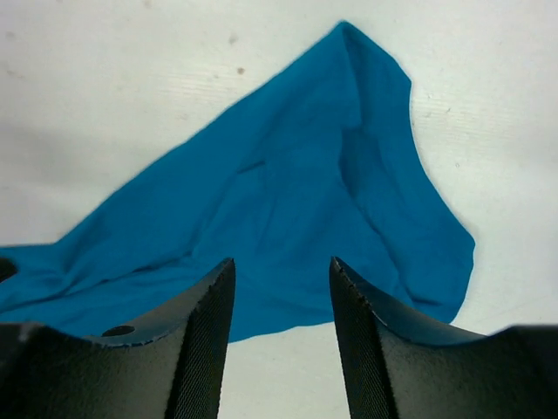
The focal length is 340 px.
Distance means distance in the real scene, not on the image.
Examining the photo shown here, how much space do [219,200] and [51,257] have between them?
0.238 meters

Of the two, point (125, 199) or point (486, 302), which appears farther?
point (125, 199)

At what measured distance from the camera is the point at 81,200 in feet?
1.288

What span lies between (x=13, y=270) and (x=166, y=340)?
10.84 inches

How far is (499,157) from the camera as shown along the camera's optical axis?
284 millimetres

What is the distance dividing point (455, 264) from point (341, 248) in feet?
0.336

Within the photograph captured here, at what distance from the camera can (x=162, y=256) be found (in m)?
0.374

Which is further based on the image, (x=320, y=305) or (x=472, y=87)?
(x=320, y=305)

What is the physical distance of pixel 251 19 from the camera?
0.303 metres

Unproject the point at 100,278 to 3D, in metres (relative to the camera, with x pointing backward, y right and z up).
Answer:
(-0.400, -0.218, -0.075)

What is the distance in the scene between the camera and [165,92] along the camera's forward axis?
33.9cm

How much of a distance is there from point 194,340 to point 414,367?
0.168ft

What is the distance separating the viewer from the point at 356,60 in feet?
0.948

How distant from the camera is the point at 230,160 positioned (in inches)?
13.16

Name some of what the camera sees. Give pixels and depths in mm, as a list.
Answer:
- teal-blue t-shirt [288, 209]: 329 mm

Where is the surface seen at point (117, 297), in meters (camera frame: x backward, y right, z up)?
(-0.402, -0.199, -0.097)

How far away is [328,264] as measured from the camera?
33.1 cm

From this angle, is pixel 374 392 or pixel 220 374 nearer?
pixel 374 392
